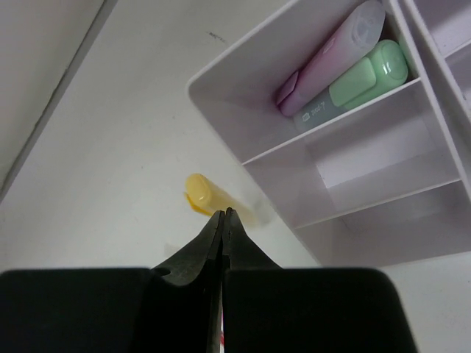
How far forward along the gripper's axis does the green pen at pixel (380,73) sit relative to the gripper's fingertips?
About 44mm

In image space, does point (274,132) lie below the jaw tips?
No

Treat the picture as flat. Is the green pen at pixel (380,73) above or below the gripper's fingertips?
Above

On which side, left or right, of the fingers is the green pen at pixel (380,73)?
Right

